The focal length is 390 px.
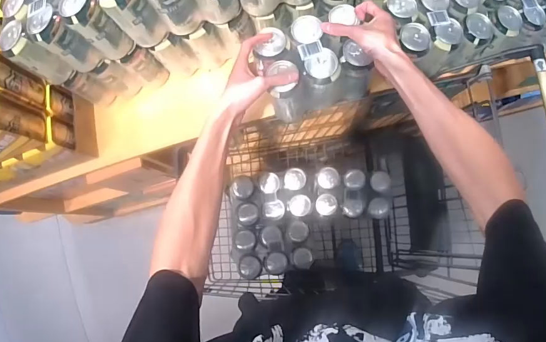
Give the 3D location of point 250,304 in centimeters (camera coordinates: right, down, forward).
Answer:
(-4.4, 24.3, 67.3)

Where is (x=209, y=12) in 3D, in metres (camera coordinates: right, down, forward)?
(-0.106, -0.254, 0.578)

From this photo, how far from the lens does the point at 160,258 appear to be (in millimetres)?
429

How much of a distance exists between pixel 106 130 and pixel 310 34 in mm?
481

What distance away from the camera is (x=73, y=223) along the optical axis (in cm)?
143.2

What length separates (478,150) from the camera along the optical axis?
0.400m

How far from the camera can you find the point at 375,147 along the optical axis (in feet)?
3.550

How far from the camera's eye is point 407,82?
474mm

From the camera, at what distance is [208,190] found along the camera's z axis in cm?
48.3

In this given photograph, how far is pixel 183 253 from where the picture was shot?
435mm

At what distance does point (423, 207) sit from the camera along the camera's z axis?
2.706ft

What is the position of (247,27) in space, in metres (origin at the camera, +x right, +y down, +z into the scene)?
(-0.050, -0.258, 0.659)

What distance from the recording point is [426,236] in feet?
2.705

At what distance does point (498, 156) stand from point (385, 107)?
52.7 cm

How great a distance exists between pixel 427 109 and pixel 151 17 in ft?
1.409

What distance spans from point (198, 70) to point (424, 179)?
54.8cm
